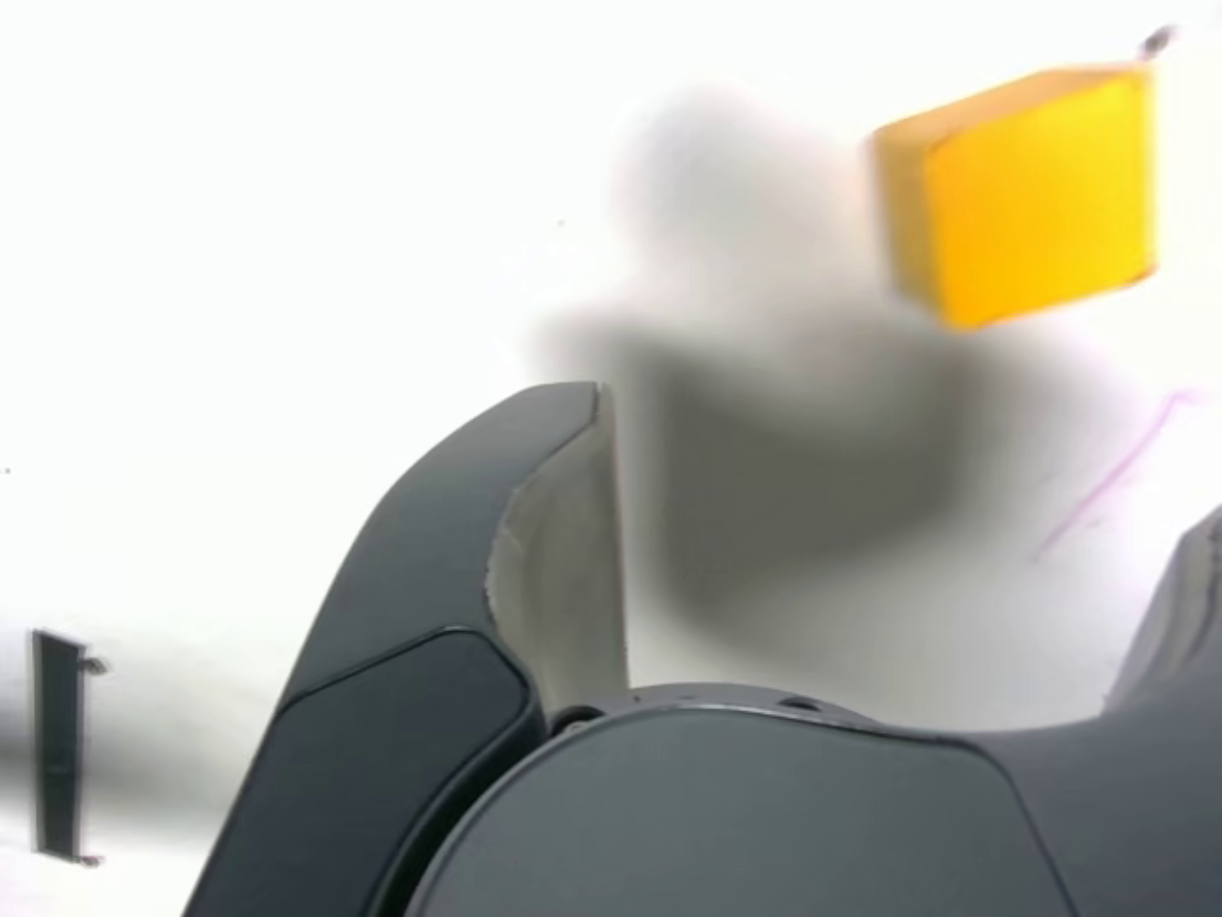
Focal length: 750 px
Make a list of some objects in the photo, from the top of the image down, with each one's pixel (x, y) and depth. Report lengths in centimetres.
1. yellow block: [1030, 193], 14.1 cm
2. black plastic bracket: [62, 667], 29.0 cm

